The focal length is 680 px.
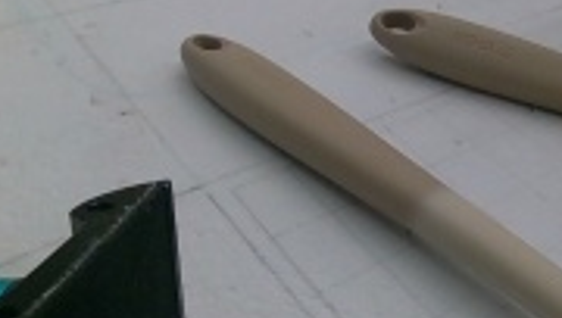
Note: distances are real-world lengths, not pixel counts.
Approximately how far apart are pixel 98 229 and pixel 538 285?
110 mm

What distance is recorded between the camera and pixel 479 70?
0.24 m

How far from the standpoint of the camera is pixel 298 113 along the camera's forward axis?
208 mm

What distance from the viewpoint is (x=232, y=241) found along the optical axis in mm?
189

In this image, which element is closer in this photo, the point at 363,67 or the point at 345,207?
the point at 345,207

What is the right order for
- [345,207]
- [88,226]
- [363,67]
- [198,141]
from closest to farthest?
[88,226]
[345,207]
[198,141]
[363,67]

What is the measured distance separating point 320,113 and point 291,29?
0.288 ft

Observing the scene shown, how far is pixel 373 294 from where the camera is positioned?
0.567 ft

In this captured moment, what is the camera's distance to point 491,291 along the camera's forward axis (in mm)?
172

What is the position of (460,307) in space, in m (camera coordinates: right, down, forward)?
(0.046, 0.038, 0.168)

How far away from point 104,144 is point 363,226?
3.44 inches

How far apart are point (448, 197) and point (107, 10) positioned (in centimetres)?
18.0

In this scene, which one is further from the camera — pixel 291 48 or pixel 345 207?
pixel 291 48

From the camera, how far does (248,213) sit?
0.647 ft

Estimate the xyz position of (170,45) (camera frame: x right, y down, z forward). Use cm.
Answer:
(-4.1, -4.4, 27.2)

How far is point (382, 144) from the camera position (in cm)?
19.4

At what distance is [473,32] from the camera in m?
0.25

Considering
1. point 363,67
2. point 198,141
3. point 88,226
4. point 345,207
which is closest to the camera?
point 88,226

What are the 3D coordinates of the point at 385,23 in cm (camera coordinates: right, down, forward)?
(4.0, -5.2, 25.7)

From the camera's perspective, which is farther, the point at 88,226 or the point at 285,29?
the point at 285,29

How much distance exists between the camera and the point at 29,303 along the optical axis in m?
0.07

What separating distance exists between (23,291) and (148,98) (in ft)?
0.58
